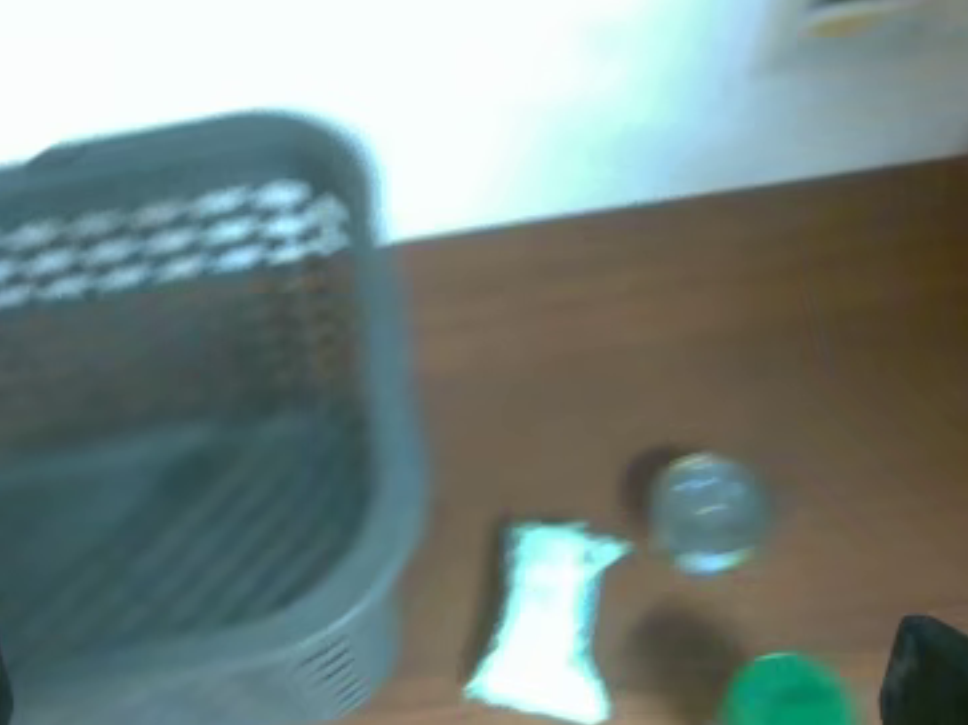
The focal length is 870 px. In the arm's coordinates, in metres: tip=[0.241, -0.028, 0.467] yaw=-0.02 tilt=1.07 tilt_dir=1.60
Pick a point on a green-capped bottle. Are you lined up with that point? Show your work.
Green-capped bottle: pixel (785, 721)
Where the gripper would land if lowered straight down: below the picture
Gap right in the picture ≈ 0.147 m
Gap up in the picture ≈ 0.085 m
Picture right, in the arm's axes = (cos(yaw), sin(yaw)) = (cos(-0.02), sin(-0.02)) = (1.000, -0.020)
Picture up, in the arm's axes = (-sin(yaw), cos(yaw)) = (0.020, 1.000)
Move = gap right · picture right + gap up · picture up = 0.147 · (1.000, -0.020) + 0.085 · (0.020, 1.000) = (0.149, 0.082) m
New position = tip + move = (0.241, -0.028) + (0.149, 0.082) = (0.390, 0.054) m
Length of the move = √(0.149² + 0.082²) = 0.170 m
Lined up (within 0.02 m)? 0.170 ≥ 0.02, so no
